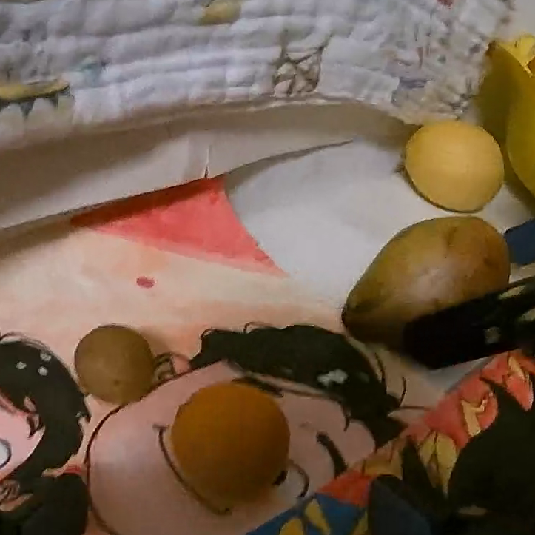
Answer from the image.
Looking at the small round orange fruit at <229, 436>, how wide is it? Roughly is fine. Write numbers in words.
three centimetres
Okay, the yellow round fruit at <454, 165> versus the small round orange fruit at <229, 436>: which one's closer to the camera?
the small round orange fruit
